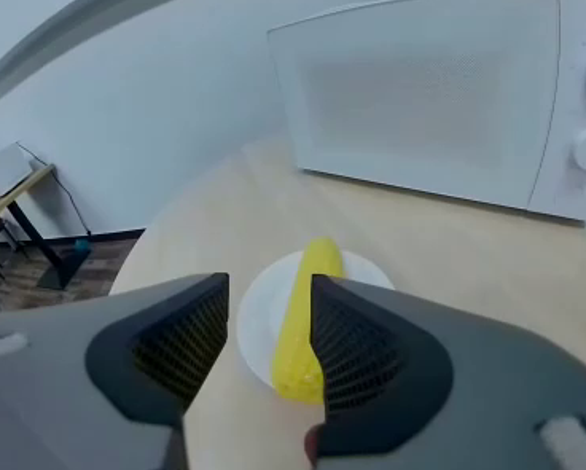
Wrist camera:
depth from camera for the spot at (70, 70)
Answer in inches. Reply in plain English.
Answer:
The depth is 31 inches.
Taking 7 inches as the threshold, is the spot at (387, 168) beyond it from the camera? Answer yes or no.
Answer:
yes
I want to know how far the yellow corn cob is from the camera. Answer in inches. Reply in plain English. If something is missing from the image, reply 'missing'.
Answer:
Looks like 8 inches.
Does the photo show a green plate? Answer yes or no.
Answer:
no
